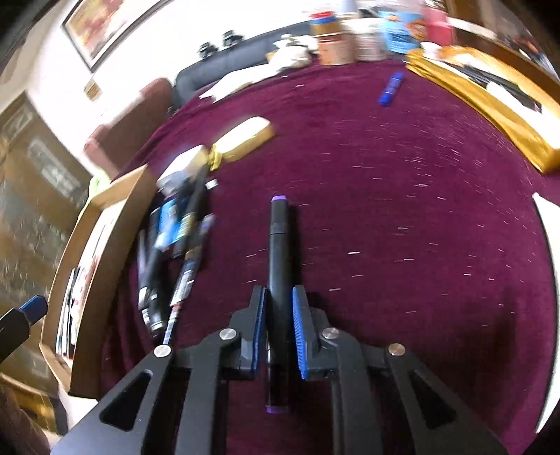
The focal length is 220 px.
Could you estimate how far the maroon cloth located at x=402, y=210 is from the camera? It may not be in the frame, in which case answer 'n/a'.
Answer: about 13.5 centimetres
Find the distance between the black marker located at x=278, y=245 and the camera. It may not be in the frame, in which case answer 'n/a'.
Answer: about 14.0 centimetres
